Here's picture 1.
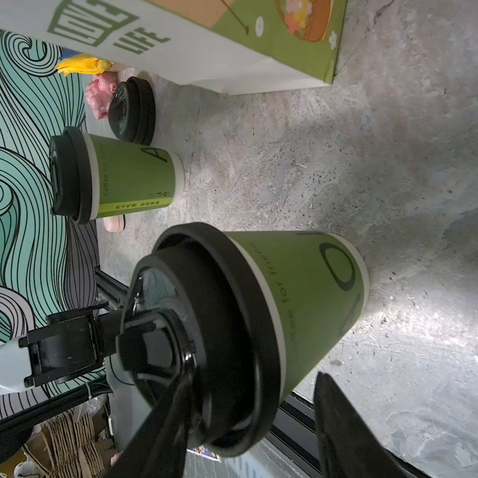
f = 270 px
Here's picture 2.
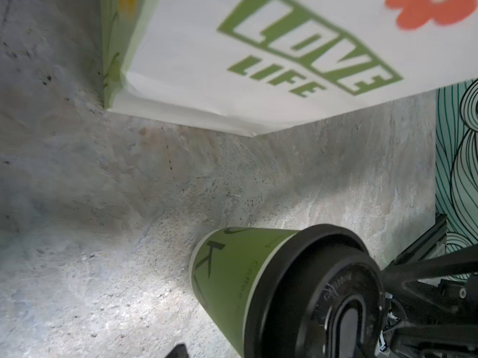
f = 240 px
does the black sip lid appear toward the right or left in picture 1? left
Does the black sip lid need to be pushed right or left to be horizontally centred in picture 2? left
